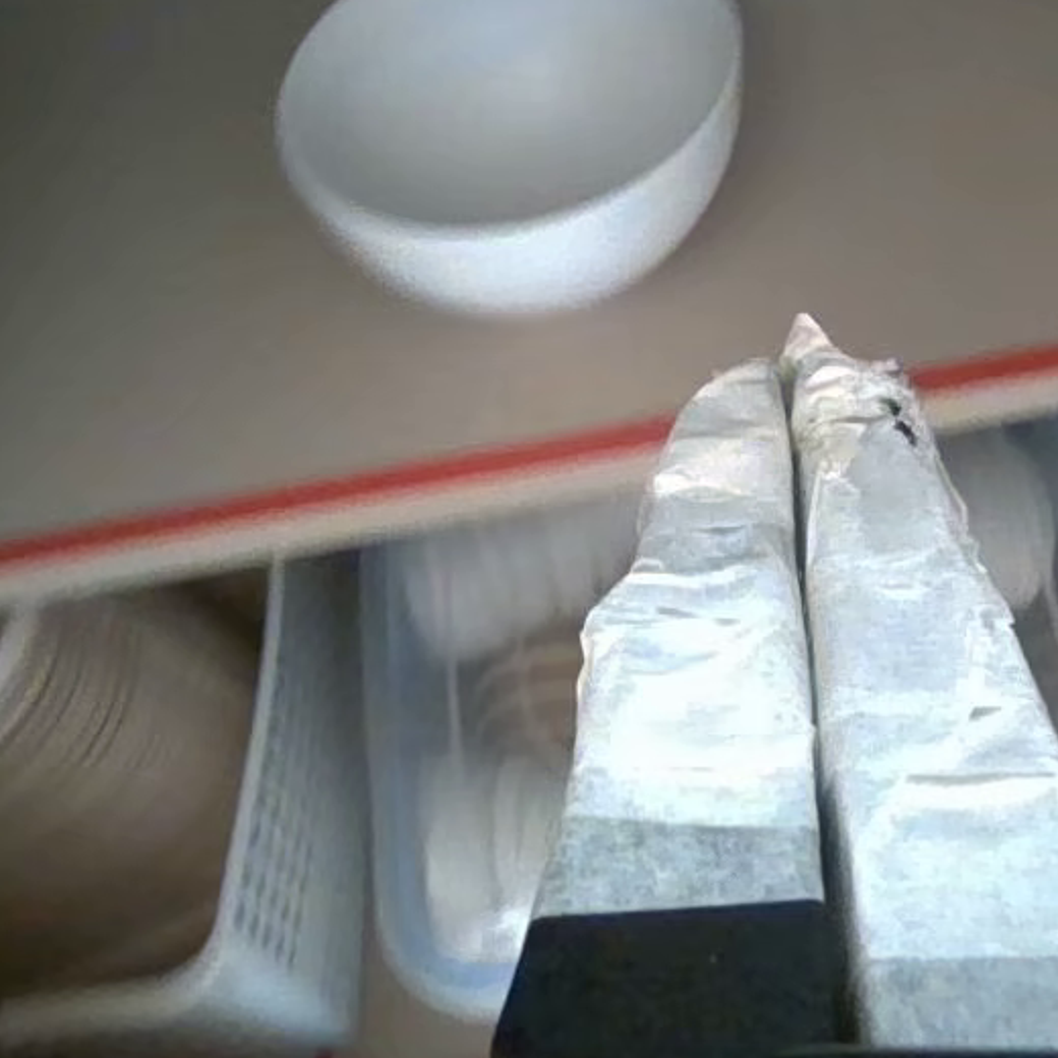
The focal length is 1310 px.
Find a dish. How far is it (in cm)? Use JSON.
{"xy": [515, 114], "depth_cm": 37.1}
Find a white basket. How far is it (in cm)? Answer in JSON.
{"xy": [271, 867], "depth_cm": 56.5}
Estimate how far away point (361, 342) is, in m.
0.366
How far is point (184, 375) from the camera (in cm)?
36.9
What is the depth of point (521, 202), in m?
0.366
